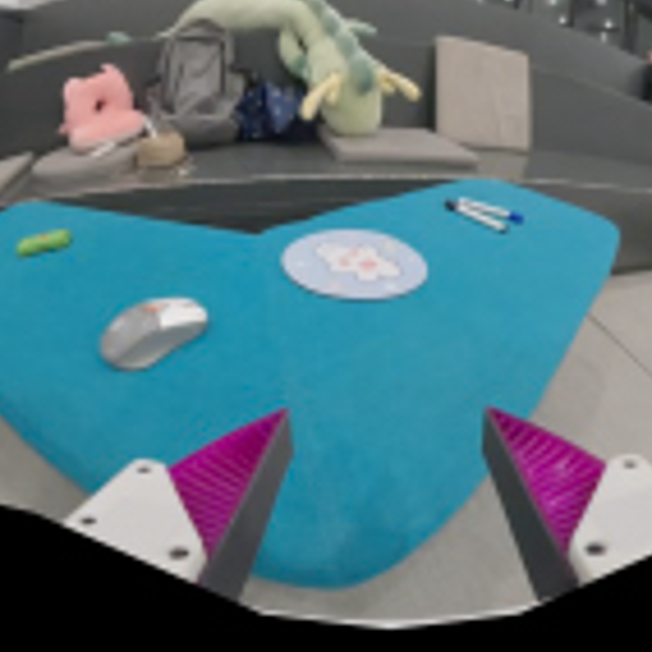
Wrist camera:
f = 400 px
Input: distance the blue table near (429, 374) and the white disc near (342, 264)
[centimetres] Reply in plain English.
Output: Straight-line distance, the blue table near (429, 374) to the white disc near (342, 264): 22.6 centimetres.
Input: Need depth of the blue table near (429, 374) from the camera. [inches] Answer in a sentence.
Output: The blue table near (429, 374) appears at a camera distance of 14.6 inches.
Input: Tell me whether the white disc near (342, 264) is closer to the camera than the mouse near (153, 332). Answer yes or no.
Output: No.
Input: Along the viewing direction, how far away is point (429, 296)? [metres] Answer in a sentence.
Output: Point (429, 296) appears at a camera distance of 0.484 metres.
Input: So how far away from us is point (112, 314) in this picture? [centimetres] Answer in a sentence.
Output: Point (112, 314) is at a depth of 43.3 centimetres.
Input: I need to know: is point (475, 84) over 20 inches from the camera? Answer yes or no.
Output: Yes.
